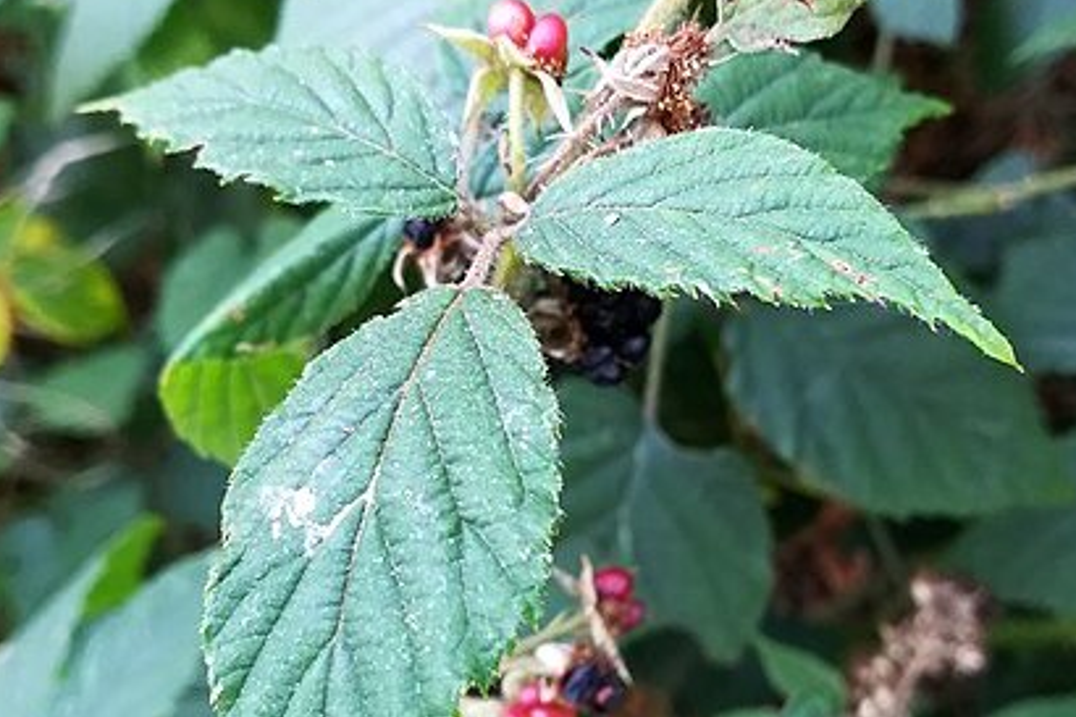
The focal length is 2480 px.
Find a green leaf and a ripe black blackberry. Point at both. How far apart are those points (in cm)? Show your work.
Green leaf: at (738, 229), depth ≈ 32.3 cm
Ripe black blackberry: at (612, 332), depth ≈ 37.4 cm
Offset across the image ≈ 2.0 cm
Depth offset = 37.4 - 32.3 = 5.1 cm
Distance = √(offset across the image² + depth offset²) = √(2.0² + 5.1²) = 5.5 cm
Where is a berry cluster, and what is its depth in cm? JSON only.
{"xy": [570, 676], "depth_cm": 37.5}
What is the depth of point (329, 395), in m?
0.334
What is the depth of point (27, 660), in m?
0.502
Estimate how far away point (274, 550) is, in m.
0.325
